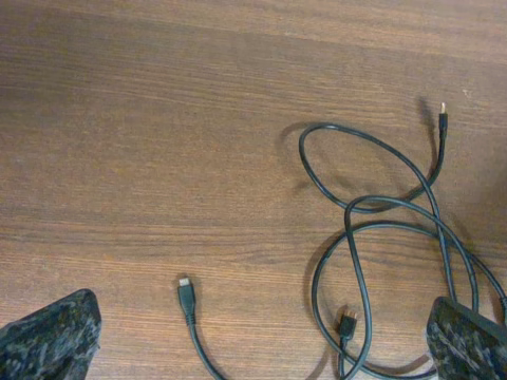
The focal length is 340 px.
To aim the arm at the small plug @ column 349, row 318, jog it 8.0 cm to the right and 19.8 cm down.
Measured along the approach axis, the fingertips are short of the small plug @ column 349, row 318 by 18.5 cm.
